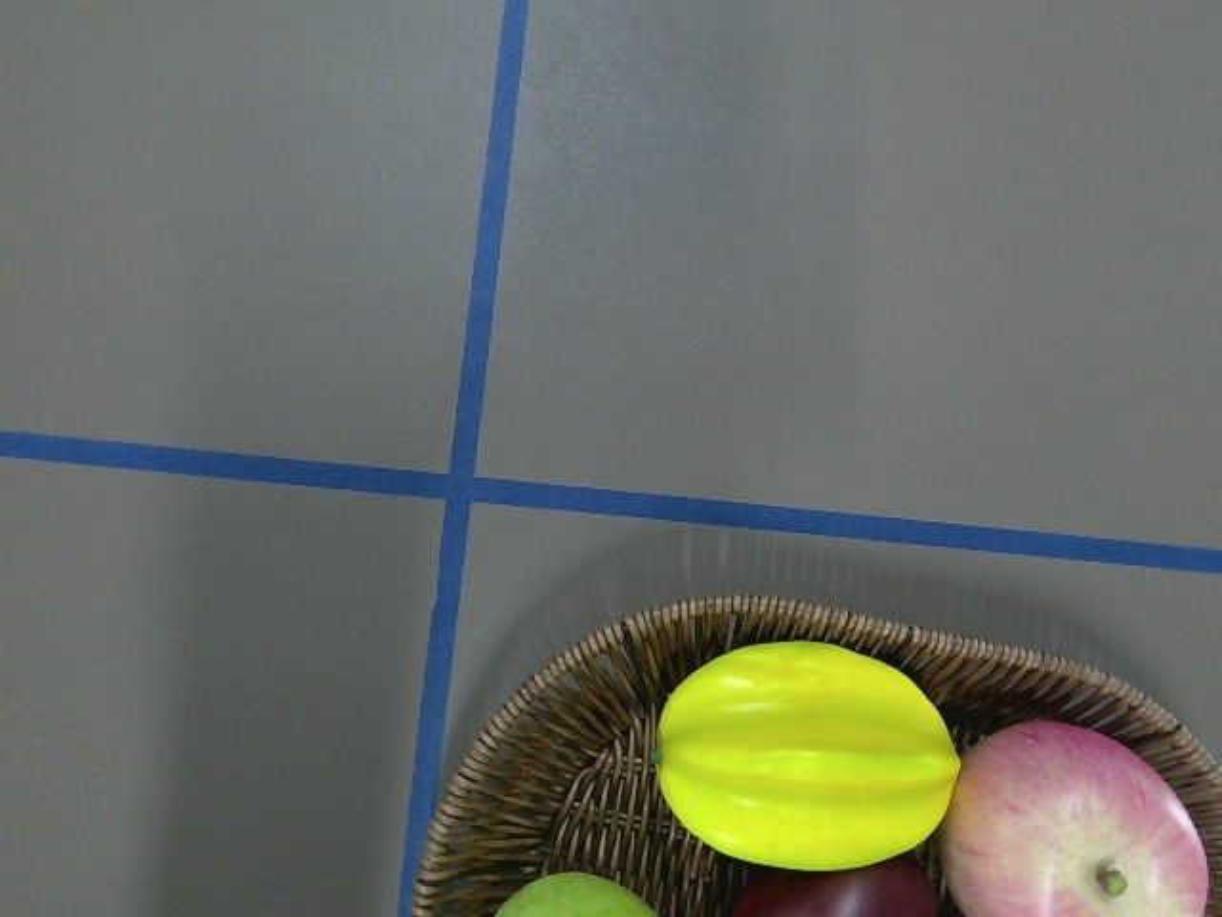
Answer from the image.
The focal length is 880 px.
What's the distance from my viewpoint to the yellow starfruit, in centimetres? 28.6
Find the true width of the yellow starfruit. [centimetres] 10.0
